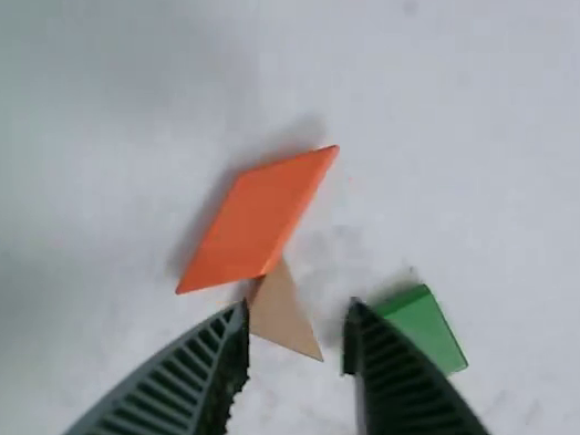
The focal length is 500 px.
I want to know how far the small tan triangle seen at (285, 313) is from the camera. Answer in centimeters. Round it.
Roughly 18 cm.
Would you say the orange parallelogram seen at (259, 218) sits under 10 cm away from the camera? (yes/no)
No
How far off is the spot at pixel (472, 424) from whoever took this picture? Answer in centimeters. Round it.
Looks like 9 cm.
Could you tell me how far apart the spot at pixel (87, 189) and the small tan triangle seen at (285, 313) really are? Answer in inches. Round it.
It's about 3 in.
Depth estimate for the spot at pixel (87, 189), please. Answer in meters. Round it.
Close to 0.18 m.
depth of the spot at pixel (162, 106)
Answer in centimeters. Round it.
Roughly 17 cm.
